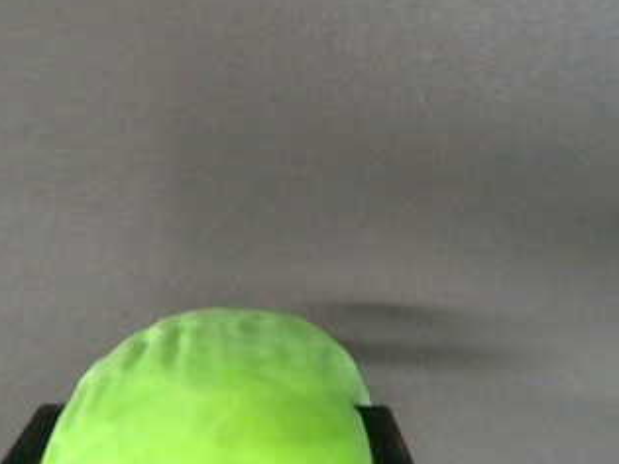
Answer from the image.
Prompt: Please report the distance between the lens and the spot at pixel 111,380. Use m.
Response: 0.128 m

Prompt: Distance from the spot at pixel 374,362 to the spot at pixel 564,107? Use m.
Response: 0.086 m

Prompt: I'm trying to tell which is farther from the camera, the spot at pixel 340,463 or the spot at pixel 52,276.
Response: The spot at pixel 52,276

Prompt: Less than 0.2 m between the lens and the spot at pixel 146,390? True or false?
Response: True

